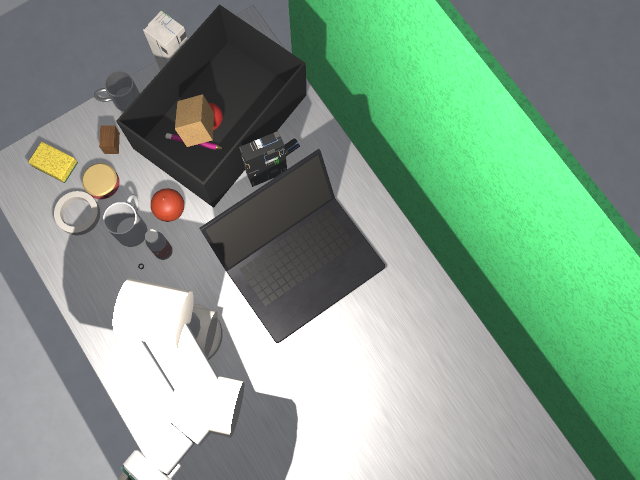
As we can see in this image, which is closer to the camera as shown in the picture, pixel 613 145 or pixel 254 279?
pixel 254 279

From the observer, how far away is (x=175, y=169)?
1.776 meters

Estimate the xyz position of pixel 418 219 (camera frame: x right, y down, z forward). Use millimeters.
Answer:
(287, -60, 2217)

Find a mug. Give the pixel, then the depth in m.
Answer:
[123, 220], 1.864 m

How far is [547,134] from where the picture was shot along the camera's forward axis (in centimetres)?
128.4

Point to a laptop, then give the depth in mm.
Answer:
(292, 248), 1837 mm

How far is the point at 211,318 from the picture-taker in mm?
1662

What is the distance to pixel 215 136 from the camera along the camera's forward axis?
6.309ft

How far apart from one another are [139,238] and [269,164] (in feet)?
1.176

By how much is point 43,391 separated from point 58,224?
0.988 m

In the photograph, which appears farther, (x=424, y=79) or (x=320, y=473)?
(x=320, y=473)

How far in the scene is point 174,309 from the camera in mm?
1339

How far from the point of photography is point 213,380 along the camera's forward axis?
1.424 metres

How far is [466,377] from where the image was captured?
5.805 ft

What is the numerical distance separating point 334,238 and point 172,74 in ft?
1.825

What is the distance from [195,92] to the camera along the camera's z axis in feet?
6.413

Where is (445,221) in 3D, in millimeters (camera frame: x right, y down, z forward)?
(330, -49, 2006)

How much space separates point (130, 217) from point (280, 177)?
0.424m

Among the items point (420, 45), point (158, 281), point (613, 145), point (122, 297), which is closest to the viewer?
point (122, 297)
